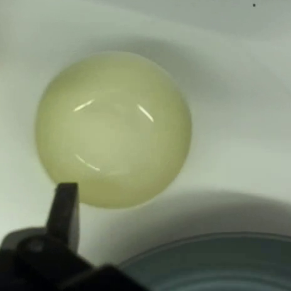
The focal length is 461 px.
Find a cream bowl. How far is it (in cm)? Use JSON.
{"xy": [113, 131], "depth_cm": 28.0}
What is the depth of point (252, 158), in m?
0.277
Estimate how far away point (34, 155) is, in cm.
28.2
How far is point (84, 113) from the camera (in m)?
0.279
